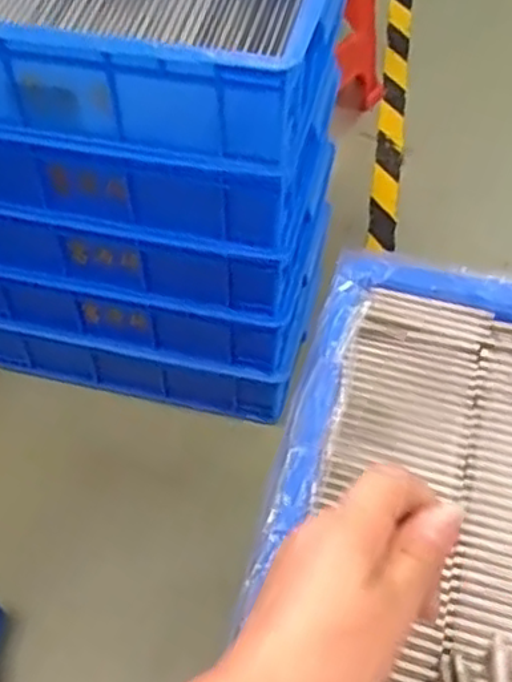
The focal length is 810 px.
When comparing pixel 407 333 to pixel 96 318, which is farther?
pixel 96 318

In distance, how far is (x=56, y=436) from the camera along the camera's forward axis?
3.224 feet

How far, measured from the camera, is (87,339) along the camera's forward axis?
0.964 meters

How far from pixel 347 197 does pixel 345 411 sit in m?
0.744

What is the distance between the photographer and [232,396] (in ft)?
3.188

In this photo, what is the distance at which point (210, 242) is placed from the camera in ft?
2.595

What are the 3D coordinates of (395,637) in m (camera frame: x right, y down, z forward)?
(0.055, 0.117, 0.320)

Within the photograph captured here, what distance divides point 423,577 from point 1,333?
0.778 m

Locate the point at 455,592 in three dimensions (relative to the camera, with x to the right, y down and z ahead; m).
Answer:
(0.122, 0.155, 0.503)

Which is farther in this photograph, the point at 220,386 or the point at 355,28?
the point at 355,28

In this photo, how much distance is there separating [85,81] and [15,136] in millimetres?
118

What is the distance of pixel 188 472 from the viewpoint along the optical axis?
94.5cm

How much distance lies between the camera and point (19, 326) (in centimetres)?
98.3

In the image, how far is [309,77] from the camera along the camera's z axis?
2.273ft

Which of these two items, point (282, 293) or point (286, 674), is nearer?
point (286, 674)

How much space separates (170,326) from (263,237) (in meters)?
0.196

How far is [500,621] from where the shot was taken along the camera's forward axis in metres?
0.498

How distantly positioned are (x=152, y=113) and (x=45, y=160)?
0.143 metres

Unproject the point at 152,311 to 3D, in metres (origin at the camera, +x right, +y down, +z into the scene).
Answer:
(-0.117, -0.033, 0.903)

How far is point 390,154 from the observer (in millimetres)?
1287

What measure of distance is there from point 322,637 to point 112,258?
0.606 meters

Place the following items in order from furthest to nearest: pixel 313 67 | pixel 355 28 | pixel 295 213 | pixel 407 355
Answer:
pixel 355 28
pixel 295 213
pixel 313 67
pixel 407 355

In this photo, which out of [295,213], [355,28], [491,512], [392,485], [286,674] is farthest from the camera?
[355,28]
